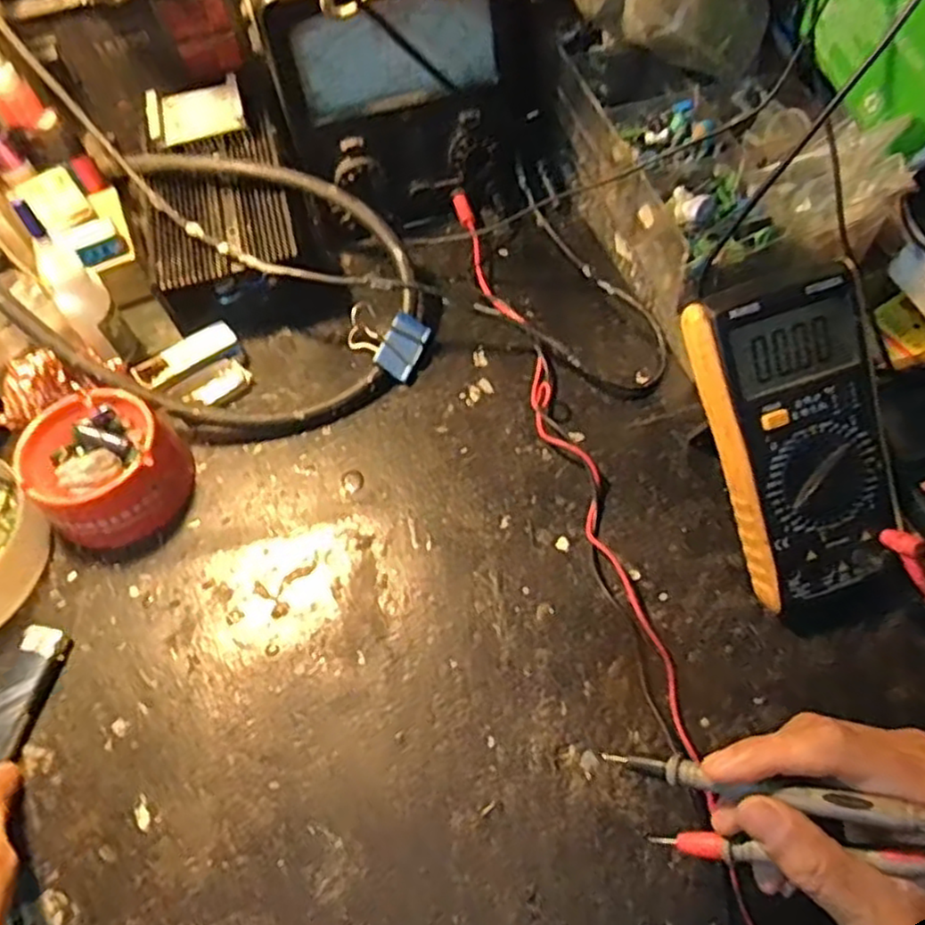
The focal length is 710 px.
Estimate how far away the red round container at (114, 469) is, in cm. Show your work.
Edges: (51, 405), (159, 535)
True span ~ 10.1 cm
Span in the image = sqrt((159 - 51)**2 + (535 - 405)**2) = 169 px
Depth = focal length * true span / span in the image = 710 * 10.1 / 169 = 42.4 cm
